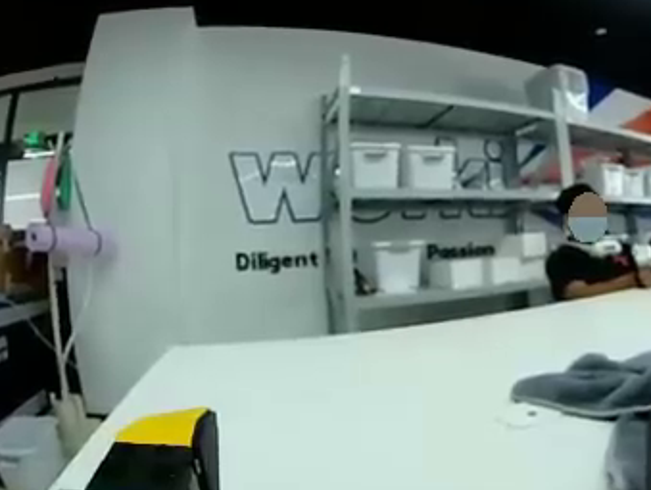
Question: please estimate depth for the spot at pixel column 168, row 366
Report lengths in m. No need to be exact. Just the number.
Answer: 0.72

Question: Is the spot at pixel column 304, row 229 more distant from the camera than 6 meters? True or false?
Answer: false

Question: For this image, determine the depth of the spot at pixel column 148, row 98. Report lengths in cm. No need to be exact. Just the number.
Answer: 241

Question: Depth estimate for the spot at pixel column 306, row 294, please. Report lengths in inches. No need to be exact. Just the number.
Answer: 105

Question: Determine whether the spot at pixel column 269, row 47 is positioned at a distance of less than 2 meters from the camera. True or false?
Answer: false

